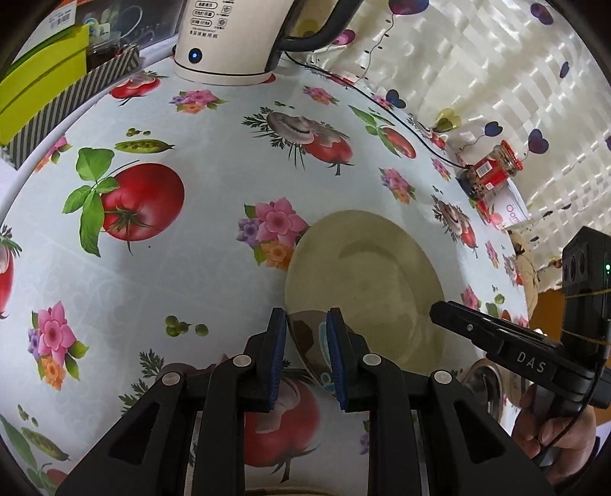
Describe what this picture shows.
A black gripper with blue tips reaches over a table with a patterned tablecloth, while a hand holds another black device at the right.
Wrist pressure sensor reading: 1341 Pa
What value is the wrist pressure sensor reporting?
The wrist pressure sensor reports 1341 Pa.
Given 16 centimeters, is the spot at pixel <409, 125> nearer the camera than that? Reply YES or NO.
NO
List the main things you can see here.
Plate, kettle, jar, patterned tablecloth, grippers, hand
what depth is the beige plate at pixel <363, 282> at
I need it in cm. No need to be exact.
17 centimeters
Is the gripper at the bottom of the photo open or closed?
It is partly open, with a gap between its two fingertips.
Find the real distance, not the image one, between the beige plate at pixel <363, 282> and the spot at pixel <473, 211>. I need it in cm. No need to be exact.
34 centimeters
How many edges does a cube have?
A cube has 12 edges.
